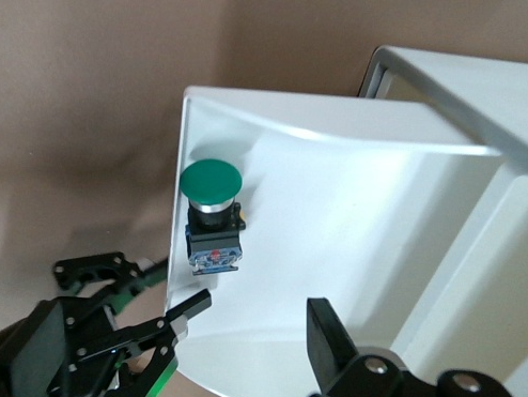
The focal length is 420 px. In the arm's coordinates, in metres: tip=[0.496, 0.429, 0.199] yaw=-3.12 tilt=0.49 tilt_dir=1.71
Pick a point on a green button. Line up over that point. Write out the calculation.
Green button: at (211, 181)
Where the gripper would land: (180, 147)
Offset right in the picture ≈ 0.018 m
Offset up in the picture ≈ -0.014 m
Picture right, in the arm's axes = (cos(yaw), sin(yaw)) = (cos(-3.12), sin(-3.12)) = (-1.000, -0.022)
Picture up, in the arm's axes = (-sin(yaw), cos(yaw)) = (0.022, -1.000)
Move = offset right · picture right + offset up · picture up = 0.018 · (-1.000, -0.022) + (-0.014) · (0.022, -1.000) = (-0.018, 0.014) m
Goal = tip + move = (0.496, 0.429) + (-0.018, 0.014) = (0.478, 0.443) m
Distance to move = √((-0.018)² + 0.014²) = 0.023 m
Lined up before the move (within 0.02 m)? 0.023 ≥ 0.02, so no
